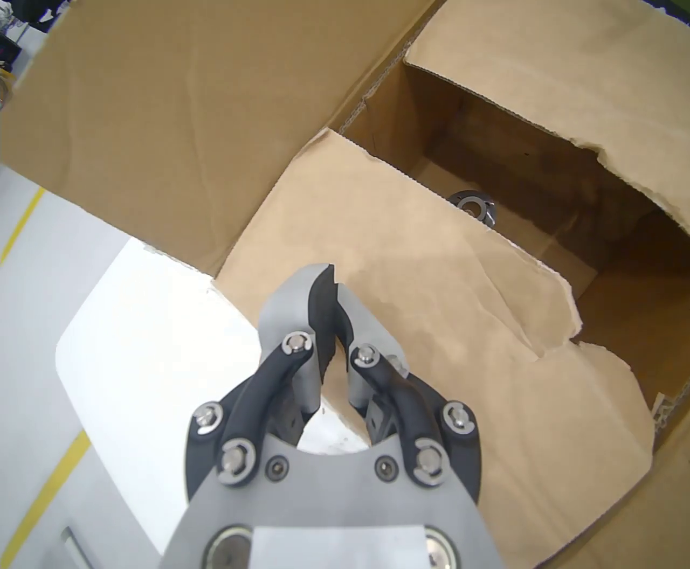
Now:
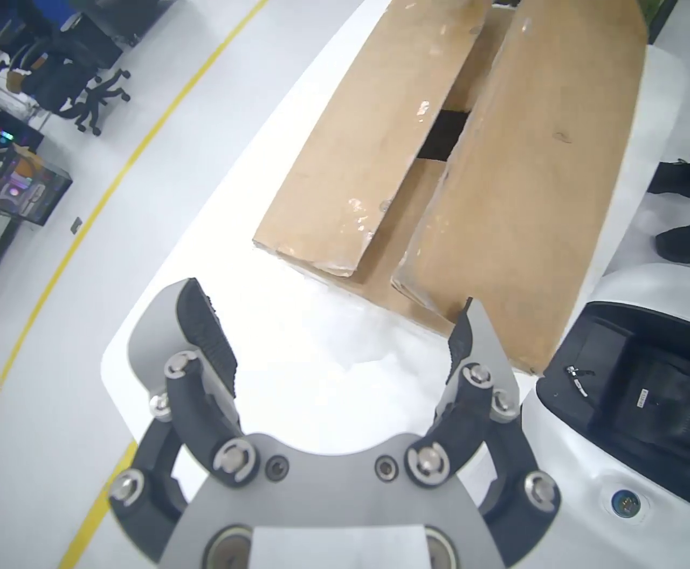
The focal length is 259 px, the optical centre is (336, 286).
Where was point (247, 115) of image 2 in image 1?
hidden
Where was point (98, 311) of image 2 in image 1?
[71, 258]
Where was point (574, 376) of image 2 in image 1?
hidden
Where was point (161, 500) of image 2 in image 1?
on the gripper
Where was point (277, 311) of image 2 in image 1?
[254, 336]
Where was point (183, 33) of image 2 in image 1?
out of view
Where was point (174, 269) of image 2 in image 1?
[136, 257]
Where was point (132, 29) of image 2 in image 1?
out of view
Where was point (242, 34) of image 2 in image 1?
out of view
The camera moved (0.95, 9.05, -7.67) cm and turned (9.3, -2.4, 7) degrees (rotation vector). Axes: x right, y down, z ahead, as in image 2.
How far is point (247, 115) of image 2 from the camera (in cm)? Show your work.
In image 1: hidden, so can't triangulate
Estimated depth: about 148.4 cm
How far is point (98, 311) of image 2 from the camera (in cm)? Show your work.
In image 1: (71, 258)
Lens distortion: too large to triangulate
Estimated depth: about 145.3 cm
